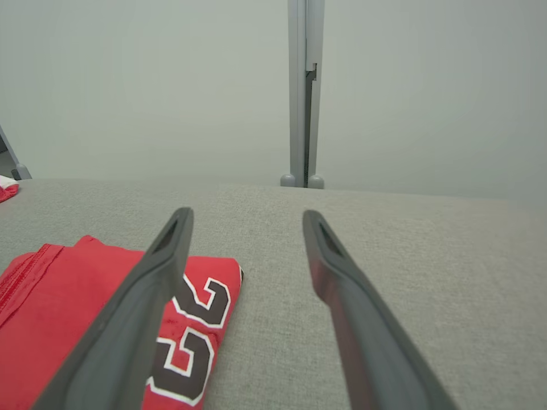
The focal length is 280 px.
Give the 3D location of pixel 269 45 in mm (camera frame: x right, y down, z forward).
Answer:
(-10, -331, 566)

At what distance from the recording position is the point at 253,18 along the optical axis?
54.5 centimetres

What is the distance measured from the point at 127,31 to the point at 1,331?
661 mm

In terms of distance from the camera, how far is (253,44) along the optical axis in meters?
0.571

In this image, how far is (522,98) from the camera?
529 mm

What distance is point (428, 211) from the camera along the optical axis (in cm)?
35.7

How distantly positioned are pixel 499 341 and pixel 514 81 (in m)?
0.529

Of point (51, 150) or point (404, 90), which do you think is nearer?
point (404, 90)

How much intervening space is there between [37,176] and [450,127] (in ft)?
4.141

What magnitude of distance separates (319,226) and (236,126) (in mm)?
619

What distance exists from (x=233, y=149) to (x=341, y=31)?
0.348 metres

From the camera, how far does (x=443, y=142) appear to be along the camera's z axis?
60.2 centimetres

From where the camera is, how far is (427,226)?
0.326 m

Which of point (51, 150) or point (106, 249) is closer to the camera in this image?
point (106, 249)

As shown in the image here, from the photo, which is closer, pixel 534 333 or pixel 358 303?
pixel 358 303

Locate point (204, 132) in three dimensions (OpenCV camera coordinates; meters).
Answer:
(-0.179, -0.188, 0.697)

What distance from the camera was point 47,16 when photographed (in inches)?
24.04

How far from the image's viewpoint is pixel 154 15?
0.571 meters

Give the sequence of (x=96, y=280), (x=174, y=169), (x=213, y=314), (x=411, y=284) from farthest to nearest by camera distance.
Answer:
(x=174, y=169) → (x=411, y=284) → (x=96, y=280) → (x=213, y=314)

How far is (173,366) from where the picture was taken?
16.0 centimetres

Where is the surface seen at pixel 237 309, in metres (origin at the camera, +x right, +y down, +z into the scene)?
(-0.030, 0.087, 0.230)

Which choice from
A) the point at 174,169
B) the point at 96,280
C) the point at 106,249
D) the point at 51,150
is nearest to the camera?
the point at 96,280

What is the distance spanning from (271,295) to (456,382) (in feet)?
0.453
